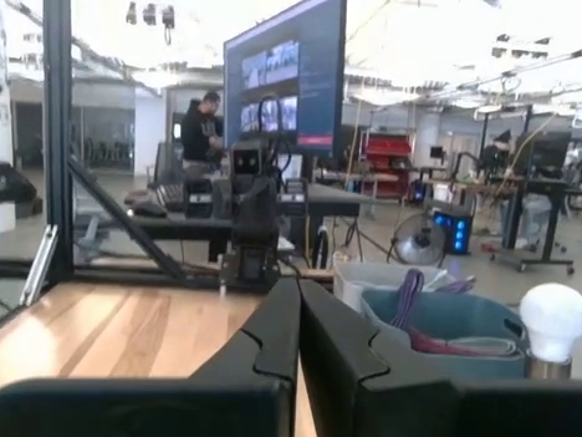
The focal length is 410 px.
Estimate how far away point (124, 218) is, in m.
0.738
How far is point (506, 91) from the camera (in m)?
5.056
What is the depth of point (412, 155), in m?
5.208
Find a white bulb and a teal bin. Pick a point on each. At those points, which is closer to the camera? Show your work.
White bulb: at (552, 309), depth ≈ 39.1 cm
Teal bin: at (450, 316), depth ≈ 59.4 cm
Comparison: 39.1 < 59.4
Answer: white bulb
